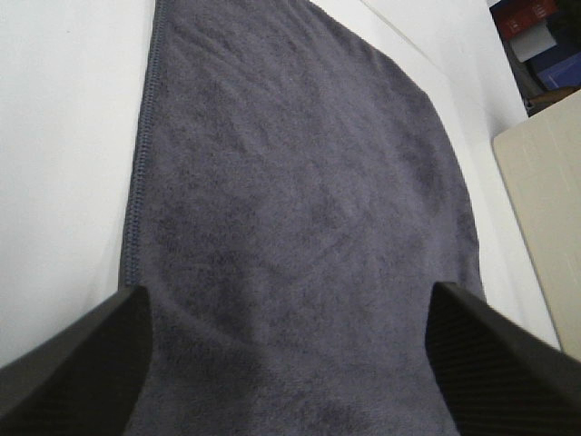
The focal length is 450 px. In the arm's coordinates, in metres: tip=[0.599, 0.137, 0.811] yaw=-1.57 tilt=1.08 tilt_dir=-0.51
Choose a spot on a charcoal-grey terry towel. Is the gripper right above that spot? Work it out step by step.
Charcoal-grey terry towel: at (300, 202)
Where the gripper would land: (146, 354)
Error right in the picture ≈ 0.082 m
Error up in the picture ≈ 0.098 m
Picture right, in the arm's axes = (cos(yaw), sin(yaw)) = (cos(-1.57), sin(-1.57)) = (0.001, -1.000)
Picture up, in the arm's axes = (-sin(yaw), cos(yaw)) = (1.000, 0.001)
Move = error right × picture right + error up × picture up = 0.082 × (0.001, -1.000) + 0.098 × (1.000, 0.001) = (0.098, -0.082) m
New position = tip + move = (0.599, 0.137) + (0.098, -0.082) = (0.697, 0.055) m
Length of the move = √(0.098² + (-0.082)²) = 0.128 m
Lined up (within 0.02 m)? 0.128 ≥ 0.02, so no
